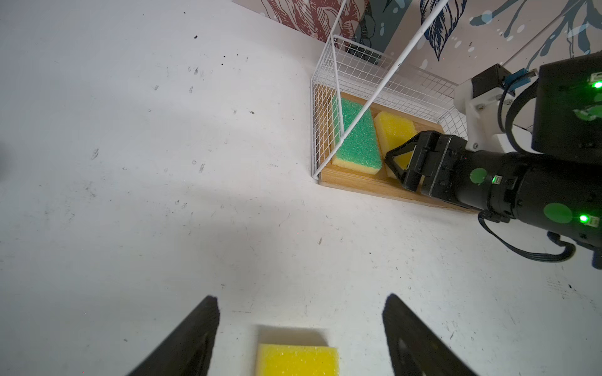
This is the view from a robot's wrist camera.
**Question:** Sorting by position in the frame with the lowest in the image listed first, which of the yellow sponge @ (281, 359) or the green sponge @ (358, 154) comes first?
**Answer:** the yellow sponge

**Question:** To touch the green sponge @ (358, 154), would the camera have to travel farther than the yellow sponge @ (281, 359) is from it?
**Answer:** yes

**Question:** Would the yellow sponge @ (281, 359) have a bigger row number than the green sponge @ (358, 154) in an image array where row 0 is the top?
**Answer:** yes

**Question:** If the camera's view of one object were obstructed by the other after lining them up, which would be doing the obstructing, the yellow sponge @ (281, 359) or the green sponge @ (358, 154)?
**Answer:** the yellow sponge

